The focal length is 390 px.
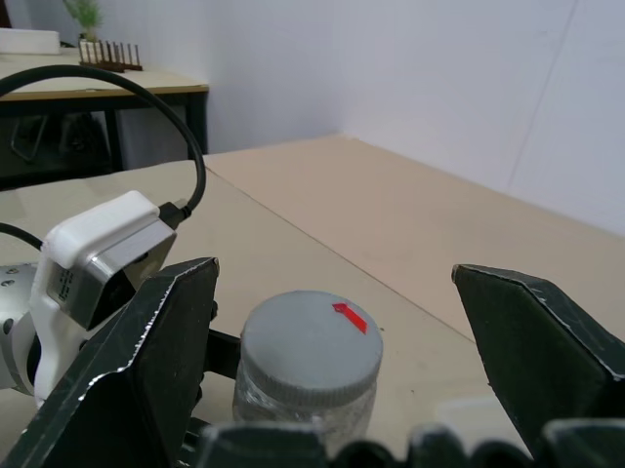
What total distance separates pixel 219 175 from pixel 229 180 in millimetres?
27

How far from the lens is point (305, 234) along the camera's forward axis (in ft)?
1.645

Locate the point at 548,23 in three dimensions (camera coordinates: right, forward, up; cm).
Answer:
(36.5, 57.4, 31.7)

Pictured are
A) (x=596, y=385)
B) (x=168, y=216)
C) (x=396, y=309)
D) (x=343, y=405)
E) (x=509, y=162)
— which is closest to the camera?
(x=596, y=385)

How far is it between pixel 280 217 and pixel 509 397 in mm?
466

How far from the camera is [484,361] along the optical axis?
0.089 m

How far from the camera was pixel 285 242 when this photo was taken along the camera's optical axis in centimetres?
48.2

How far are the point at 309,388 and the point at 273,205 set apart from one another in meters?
0.457

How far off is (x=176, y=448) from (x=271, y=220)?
1.506 feet

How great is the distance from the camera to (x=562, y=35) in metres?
0.565

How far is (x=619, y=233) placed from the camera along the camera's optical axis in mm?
593

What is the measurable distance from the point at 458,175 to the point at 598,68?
26.5cm

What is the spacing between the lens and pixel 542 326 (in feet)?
0.226

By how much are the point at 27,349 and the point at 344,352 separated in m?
0.149

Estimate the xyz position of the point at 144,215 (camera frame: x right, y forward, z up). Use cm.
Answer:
(-6.5, 15.5, 0.7)

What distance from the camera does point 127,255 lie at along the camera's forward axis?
0.144 metres

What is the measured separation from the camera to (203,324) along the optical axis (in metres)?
0.093

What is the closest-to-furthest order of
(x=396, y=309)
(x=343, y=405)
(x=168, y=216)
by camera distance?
(x=343, y=405) < (x=168, y=216) < (x=396, y=309)

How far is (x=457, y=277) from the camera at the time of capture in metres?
0.103

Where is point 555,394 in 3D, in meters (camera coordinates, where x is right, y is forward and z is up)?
(0.044, 0.067, -0.028)

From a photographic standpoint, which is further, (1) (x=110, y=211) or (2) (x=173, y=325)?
(1) (x=110, y=211)

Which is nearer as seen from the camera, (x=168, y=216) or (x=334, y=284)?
(x=168, y=216)

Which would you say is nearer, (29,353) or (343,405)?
(343,405)
